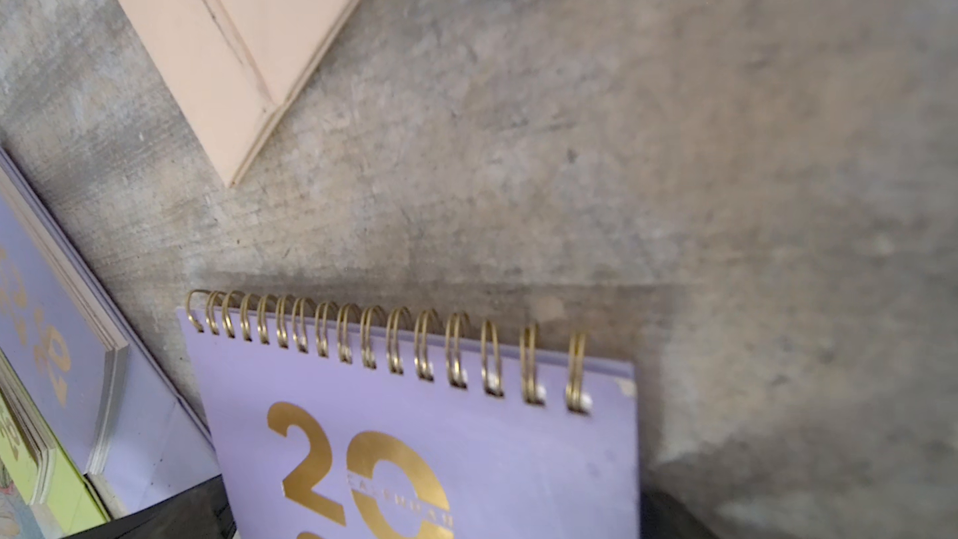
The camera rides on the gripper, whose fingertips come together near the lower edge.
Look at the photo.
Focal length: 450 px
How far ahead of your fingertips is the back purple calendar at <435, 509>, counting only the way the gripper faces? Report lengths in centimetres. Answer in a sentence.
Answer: The approach-axis offset between the TCP and the back purple calendar at <435, 509> is 1.2 centimetres.
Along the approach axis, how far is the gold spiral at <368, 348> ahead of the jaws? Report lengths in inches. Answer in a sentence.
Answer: Counting only the direction the gripper points, the gold spiral at <368, 348> is ahead of the jaw tips by 1.1 inches.
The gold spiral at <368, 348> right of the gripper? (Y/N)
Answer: N.
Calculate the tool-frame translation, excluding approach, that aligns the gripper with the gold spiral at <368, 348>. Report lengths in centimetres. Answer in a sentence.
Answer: To center the gold spiral at <368, 348> on the tool axis, the gripper moves 1.6 centimetres left and 2.2 centimetres up.
